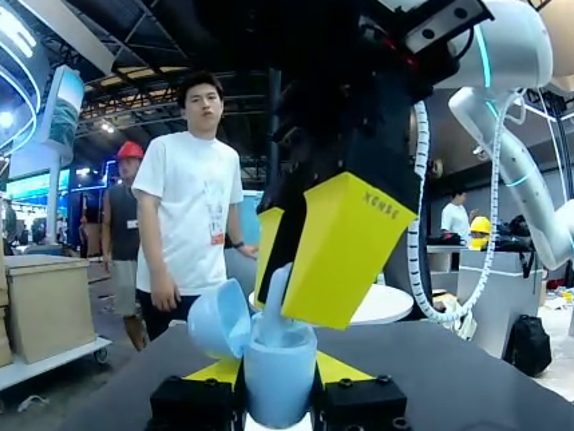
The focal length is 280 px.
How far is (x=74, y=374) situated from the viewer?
124.4 cm

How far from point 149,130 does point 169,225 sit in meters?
6.233

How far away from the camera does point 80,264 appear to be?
1389 millimetres

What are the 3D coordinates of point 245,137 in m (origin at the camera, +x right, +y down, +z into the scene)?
(-0.907, -1.759, 6.086)

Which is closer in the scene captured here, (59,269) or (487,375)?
(487,375)

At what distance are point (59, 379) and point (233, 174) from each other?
5.604ft

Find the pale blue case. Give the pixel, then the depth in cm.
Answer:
[281,388], 8.0 cm

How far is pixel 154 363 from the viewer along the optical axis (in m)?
0.404

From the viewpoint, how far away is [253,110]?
5.598m

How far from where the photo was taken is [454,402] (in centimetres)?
27.0

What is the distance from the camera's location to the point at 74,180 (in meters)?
5.533

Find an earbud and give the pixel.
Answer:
(277, 288)

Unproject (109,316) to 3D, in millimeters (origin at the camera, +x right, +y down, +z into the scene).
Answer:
(-1988, 1076, 2536)

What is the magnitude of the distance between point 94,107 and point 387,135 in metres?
6.893

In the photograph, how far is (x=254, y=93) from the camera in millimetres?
5322

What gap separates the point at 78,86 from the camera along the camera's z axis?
8.354 ft

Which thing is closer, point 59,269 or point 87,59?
point 59,269

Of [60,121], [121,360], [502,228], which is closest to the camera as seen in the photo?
[121,360]

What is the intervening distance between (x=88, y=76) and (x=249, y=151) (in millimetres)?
3839
